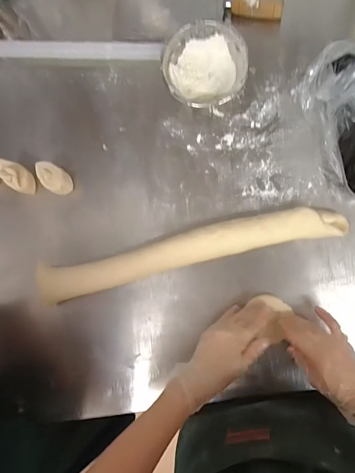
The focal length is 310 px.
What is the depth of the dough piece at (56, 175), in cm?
56.9
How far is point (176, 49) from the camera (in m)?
0.53
